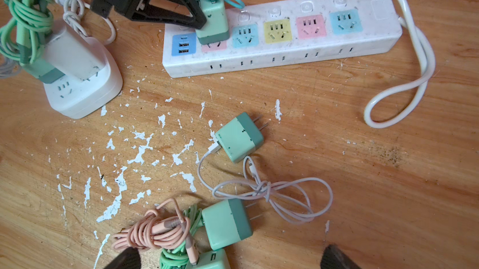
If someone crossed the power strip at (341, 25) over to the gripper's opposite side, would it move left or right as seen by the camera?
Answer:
left
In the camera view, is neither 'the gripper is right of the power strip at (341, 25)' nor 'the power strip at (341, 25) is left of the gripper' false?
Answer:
no
